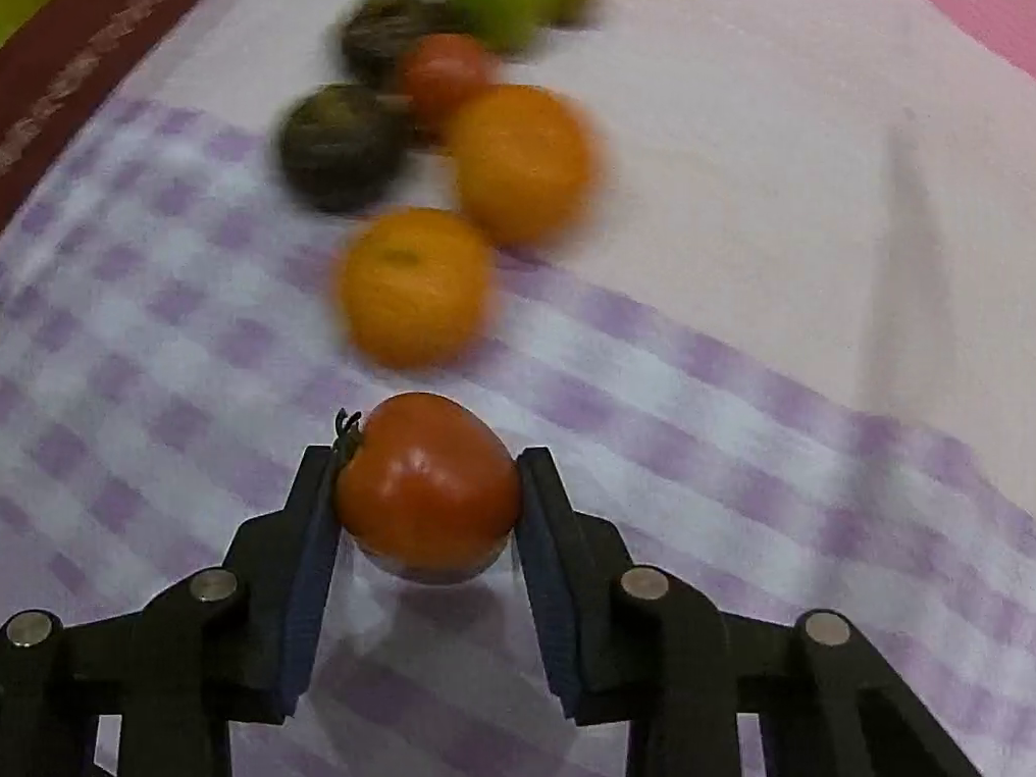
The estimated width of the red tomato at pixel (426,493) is 1.2 in.
